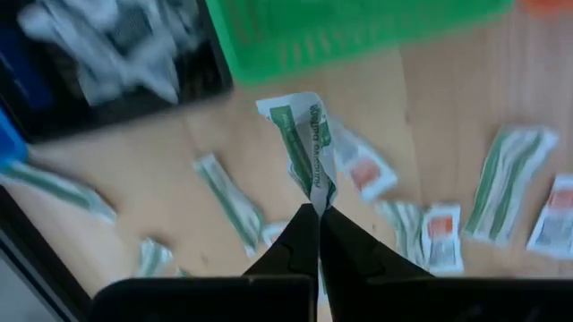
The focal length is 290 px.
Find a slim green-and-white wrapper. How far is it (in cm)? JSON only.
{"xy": [524, 144], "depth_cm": 18.0}
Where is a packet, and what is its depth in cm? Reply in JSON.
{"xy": [243, 214], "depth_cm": 21.6}
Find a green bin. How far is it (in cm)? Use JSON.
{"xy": [283, 36], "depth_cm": 15.8}
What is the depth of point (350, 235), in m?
0.078
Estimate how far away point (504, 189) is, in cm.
19.6
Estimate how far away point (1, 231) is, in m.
0.214
